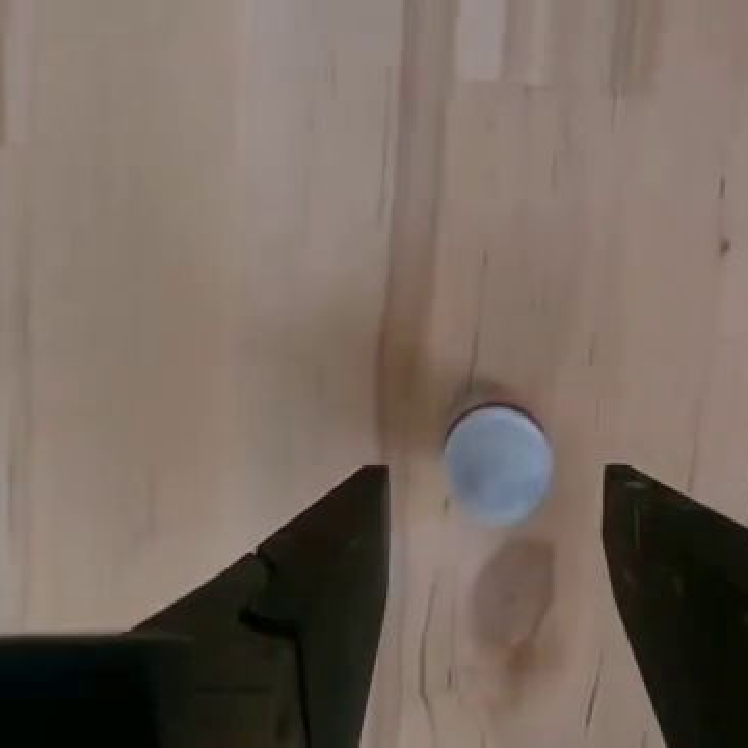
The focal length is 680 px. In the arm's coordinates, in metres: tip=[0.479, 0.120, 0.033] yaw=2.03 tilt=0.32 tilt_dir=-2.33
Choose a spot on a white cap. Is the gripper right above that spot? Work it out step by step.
White cap: pixel (499, 453)
Going straight down, the gripper lands at: (503, 490)
Gap right in the picture ≈ 0.000 m
Gap up in the picture ≈ 0.006 m
Picture right, in the arm's axes = (cos(yaw), sin(yaw)) = (cos(2.03), sin(2.03)) = (-0.443, 0.896)
Picture up, in the arm's axes = (-sin(yaw), cos(yaw)) = (-0.896, -0.443)
Move = gap right × picture right + gap up × picture up = 0.000 × (-0.443, 0.896) + 0.006 × (-0.896, -0.443) = (-0.005, -0.003) m
New position = tip + move = (0.479, 0.120) + (-0.005, -0.003) = (0.474, 0.117) m
Length of the move = √((-0.005)² + (-0.003)²) = 0.006 m
Lined up (within 0.02 m)? 0.006 < 0.02, so yes
